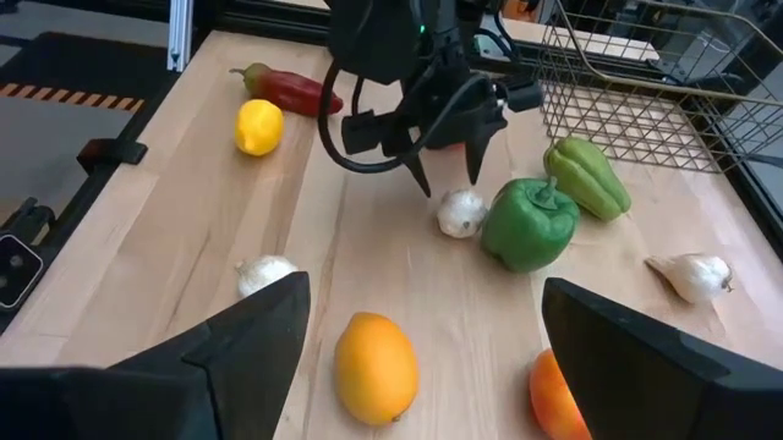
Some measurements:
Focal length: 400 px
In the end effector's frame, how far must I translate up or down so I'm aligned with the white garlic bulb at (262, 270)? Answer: down by 0.086 m
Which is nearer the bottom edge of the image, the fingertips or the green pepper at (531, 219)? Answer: the fingertips
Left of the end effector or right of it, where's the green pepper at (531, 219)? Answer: right
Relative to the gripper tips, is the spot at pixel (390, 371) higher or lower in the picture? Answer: lower
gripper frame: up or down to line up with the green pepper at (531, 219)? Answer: down
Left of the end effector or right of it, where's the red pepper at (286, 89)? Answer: left
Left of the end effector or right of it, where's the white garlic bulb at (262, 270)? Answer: left
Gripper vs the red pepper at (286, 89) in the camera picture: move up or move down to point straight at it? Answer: up
